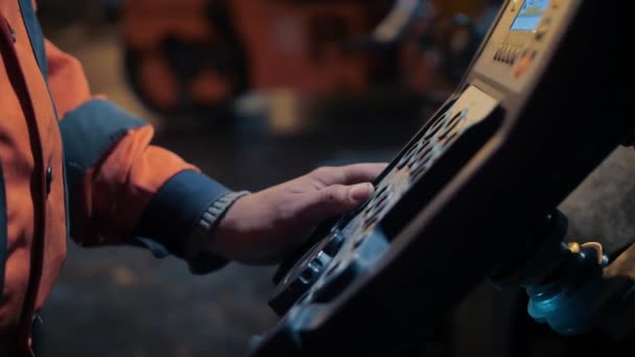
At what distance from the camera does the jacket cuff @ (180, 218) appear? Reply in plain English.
The camera is 101.8 cm from the jacket cuff @ (180, 218).
